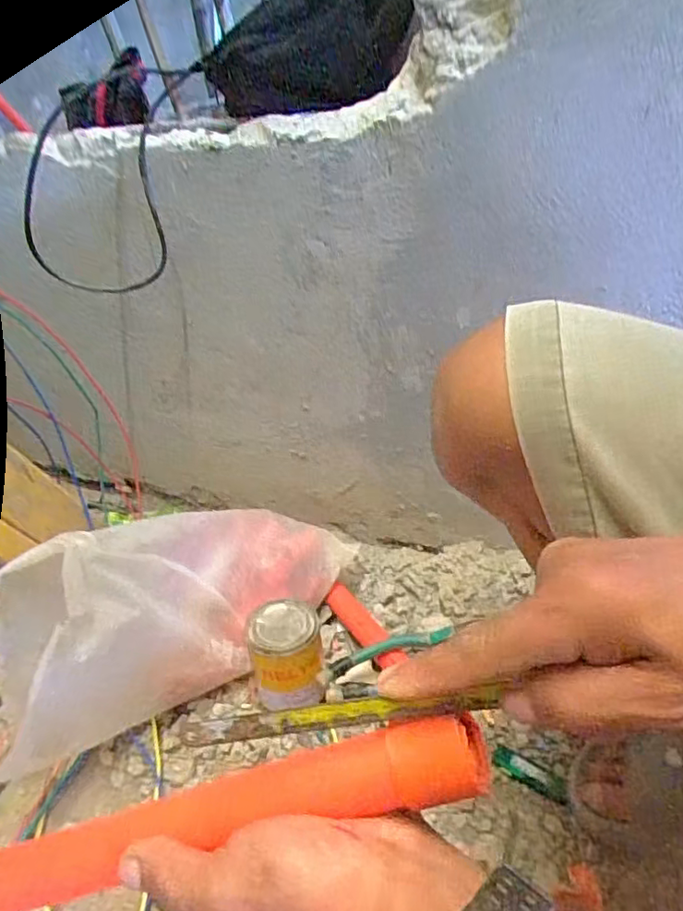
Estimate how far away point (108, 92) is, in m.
0.79
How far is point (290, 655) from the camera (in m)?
0.65
